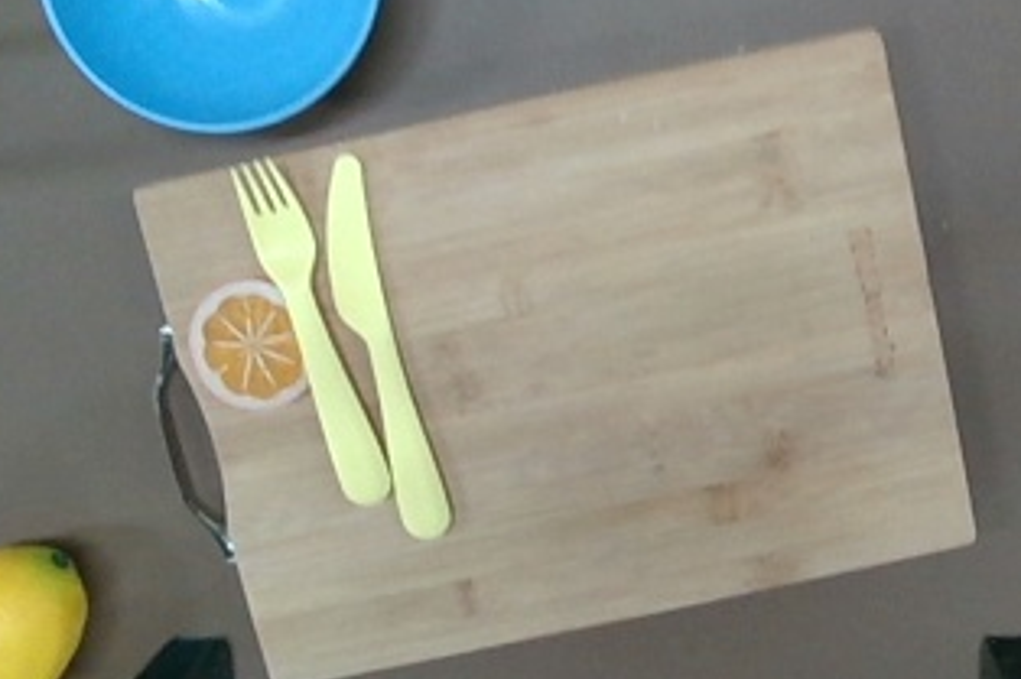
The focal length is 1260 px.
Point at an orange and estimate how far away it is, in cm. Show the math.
Pixel: (242, 339)
Edges: (225, 288), (261, 406)
Size in the image = √((261 − 225)² + (406 − 288)²) = 123 px
Actual size ≈ 5.4 cm
Depth = focal length × actual size ÷ size in the image = 1260 × 5.4 ÷ 123 = 55.3 cm
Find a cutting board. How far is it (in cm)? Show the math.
Pixel: (661, 290)
Edges: (212, 435), (928, 286)
Size in the image = √((928 − 212)² + (435 − 286)²) = 731 px
Actual size ≈ 32.2 cm
Depth = focal length × actual size ÷ size in the image = 1260 × 32.2 ÷ 731 = 55.5 cm
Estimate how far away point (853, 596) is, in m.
0.58
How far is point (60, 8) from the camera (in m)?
0.49
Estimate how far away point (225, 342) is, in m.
0.55
